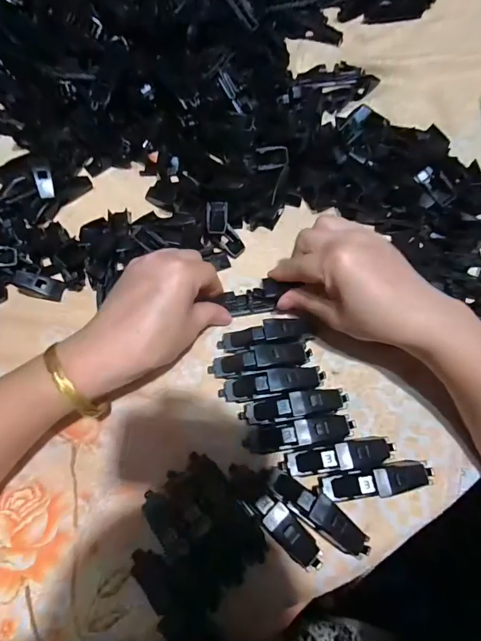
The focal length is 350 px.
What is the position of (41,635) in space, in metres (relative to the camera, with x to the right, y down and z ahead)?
(-0.127, 0.202, 0.223)

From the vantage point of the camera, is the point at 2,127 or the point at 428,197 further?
the point at 2,127

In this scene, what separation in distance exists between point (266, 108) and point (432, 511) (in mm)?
393

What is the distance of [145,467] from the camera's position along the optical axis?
260mm

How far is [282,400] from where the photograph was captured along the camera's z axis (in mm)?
262

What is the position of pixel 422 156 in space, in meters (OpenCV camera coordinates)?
(0.173, -0.157, 0.333)

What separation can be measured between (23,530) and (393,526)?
0.856 feet

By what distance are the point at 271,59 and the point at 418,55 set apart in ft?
0.577

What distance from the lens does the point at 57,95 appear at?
0.370 m

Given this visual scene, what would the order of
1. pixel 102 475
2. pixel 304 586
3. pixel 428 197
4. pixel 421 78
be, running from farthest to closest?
pixel 421 78 > pixel 428 197 > pixel 102 475 > pixel 304 586

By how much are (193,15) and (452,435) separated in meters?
0.493

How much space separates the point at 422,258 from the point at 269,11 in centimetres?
37.1

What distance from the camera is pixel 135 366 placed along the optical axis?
0.727 feet

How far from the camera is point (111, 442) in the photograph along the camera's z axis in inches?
10.58

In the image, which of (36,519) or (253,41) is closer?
(36,519)

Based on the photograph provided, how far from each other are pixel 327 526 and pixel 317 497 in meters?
0.018

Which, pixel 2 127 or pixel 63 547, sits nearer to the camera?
pixel 63 547

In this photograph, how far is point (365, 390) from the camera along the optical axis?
28.1 centimetres

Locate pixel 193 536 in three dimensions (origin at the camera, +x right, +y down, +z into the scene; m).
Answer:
(-0.032, 0.149, 0.241)

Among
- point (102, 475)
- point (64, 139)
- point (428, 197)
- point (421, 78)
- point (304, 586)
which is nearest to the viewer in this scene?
point (304, 586)

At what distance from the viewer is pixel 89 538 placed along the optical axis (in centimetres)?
24.5

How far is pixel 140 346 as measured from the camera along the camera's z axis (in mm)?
220

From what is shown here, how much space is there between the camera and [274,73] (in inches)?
15.46
